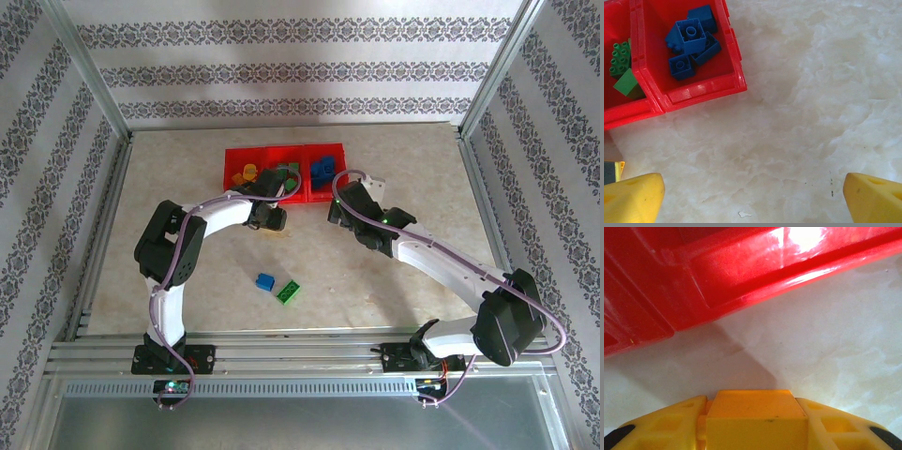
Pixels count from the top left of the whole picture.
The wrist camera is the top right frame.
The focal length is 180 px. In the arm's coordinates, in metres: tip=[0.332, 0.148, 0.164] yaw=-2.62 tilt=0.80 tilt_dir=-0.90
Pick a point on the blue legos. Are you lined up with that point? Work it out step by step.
Blue legos: pixel (690, 44)
Going straight down, the gripper lands at: (771, 179)
Gap right in the picture ~ -0.101 m
Gap up in the picture ~ 0.177 m
Picture right, in the arm's axes = (cos(yaw), sin(yaw)) = (cos(-2.62), sin(-2.62)) = (-0.867, -0.498)
Picture up, in the arm's axes = (-sin(yaw), cos(yaw)) = (0.498, -0.867)
Move = gap right * picture right + gap up * picture up = -0.101 * (-0.867, -0.498) + 0.177 * (0.498, -0.867) = (0.176, -0.103) m
Goal = tip + move = (0.332, 0.148) + (0.176, -0.103) = (0.508, 0.045) m
Distance to move = sqrt(0.176**2 + (-0.103)**2) = 0.204 m
Lined up (within 0.02 m)? 0.204 >= 0.02, so no
